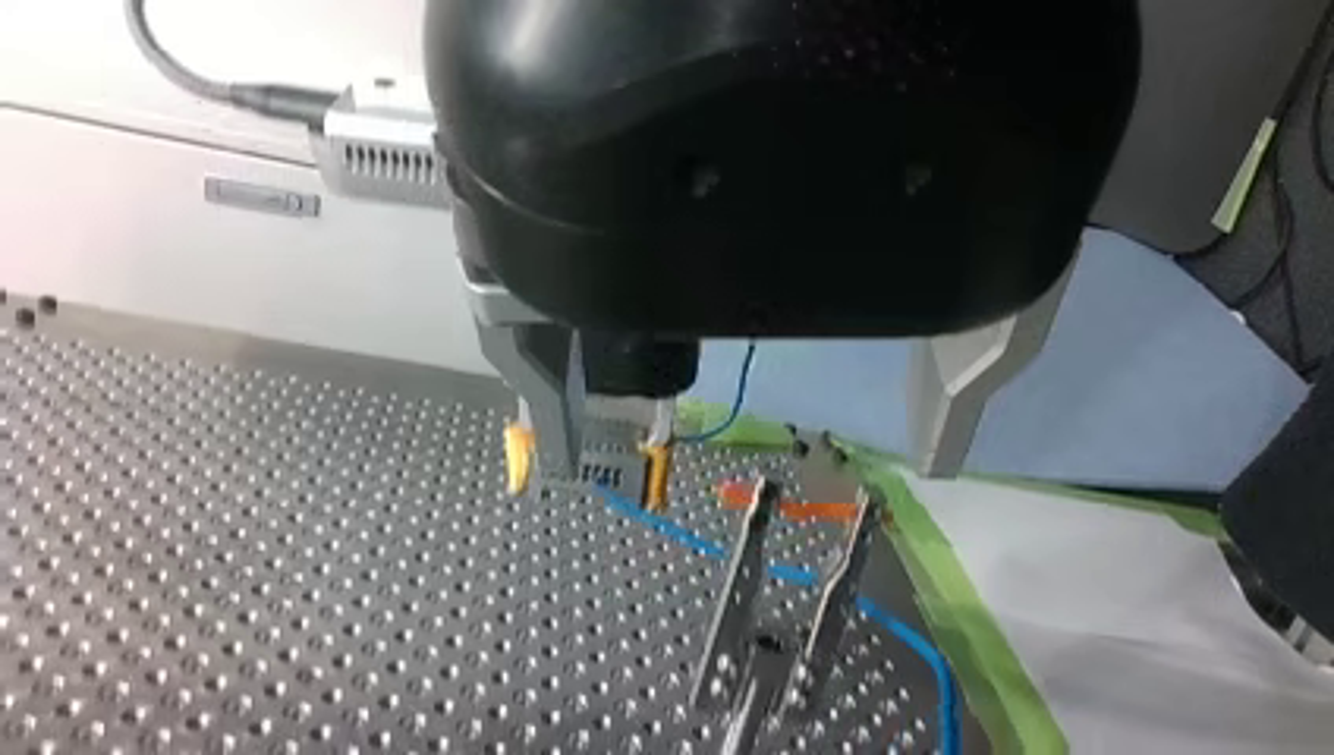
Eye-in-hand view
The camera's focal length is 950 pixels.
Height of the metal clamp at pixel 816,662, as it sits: 0.166 metres
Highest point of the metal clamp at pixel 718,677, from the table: 0.152 metres
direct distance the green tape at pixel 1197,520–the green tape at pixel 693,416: 0.421 metres
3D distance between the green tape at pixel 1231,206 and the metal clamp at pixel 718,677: 1.083 metres
